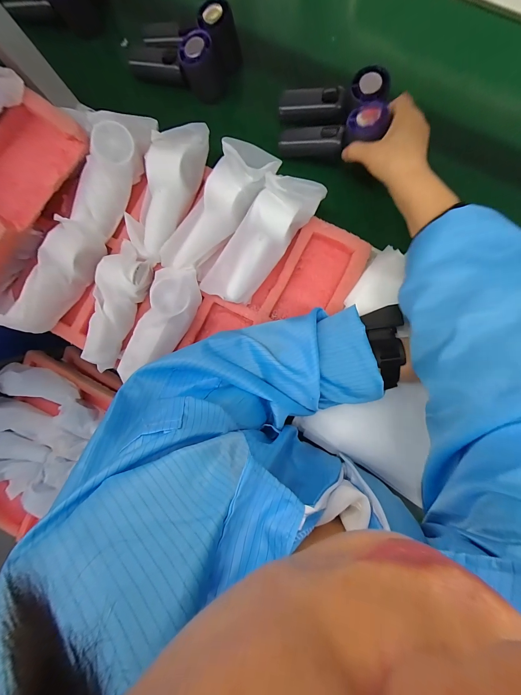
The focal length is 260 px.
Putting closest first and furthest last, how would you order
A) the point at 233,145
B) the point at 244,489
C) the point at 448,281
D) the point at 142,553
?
the point at 142,553
the point at 244,489
the point at 448,281
the point at 233,145

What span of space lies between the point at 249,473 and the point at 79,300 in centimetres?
37.1

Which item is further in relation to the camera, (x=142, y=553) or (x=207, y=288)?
(x=207, y=288)

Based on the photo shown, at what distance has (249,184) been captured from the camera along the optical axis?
33.0cm

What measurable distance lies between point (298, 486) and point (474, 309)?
229 millimetres

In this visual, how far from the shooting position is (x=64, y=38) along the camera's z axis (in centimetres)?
43.6

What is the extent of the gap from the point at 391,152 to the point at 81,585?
0.45m

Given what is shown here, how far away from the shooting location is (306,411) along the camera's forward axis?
13.00 inches

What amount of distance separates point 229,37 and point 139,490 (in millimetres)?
584

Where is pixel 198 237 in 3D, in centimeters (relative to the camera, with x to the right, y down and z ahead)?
(-8.3, -14.7, 35.2)

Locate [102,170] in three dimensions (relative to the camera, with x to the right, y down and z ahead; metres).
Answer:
(-0.215, -0.242, 0.361)

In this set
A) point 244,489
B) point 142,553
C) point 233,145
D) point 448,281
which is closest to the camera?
point 142,553

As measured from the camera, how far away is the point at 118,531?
140mm

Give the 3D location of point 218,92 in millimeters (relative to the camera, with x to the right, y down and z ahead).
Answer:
(-67, -405, 419)

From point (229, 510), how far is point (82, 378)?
53.0 centimetres

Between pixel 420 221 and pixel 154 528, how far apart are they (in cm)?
37.4

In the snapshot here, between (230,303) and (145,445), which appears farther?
(230,303)

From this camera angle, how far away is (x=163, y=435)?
0.634 feet

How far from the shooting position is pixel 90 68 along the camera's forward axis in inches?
18.51

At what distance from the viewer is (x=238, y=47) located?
405mm

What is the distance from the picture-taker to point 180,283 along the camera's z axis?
339 mm

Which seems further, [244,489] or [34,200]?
[34,200]

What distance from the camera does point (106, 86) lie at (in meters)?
0.49
